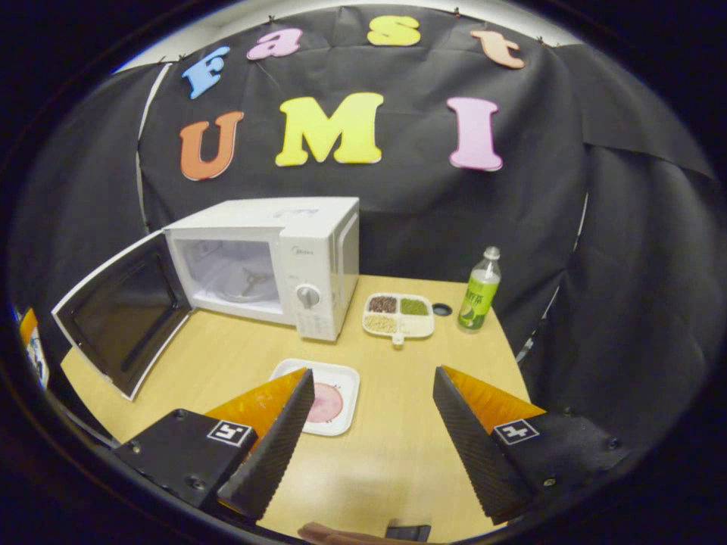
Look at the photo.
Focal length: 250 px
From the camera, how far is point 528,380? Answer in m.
Around 0.796 m.
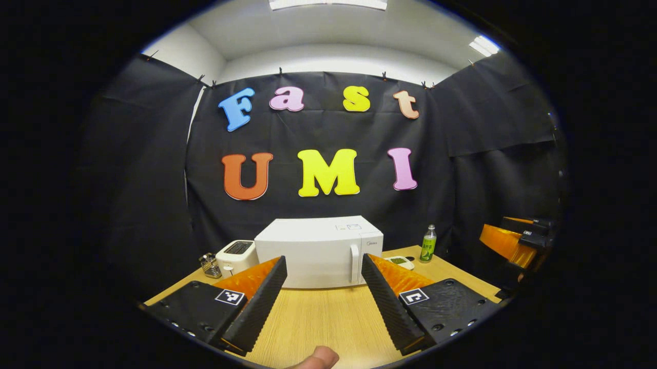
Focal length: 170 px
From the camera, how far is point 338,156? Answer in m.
Around 0.867 m.
